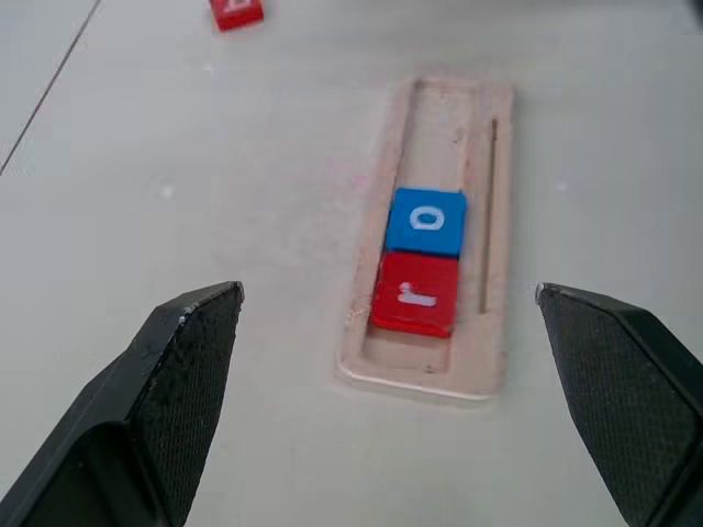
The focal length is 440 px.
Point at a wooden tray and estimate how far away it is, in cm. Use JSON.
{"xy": [447, 137], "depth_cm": 21.2}
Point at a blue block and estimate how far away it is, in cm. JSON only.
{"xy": [425, 224], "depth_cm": 18.2}
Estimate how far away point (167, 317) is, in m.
0.07
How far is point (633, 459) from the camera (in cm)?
6.9
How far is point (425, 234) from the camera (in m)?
0.18
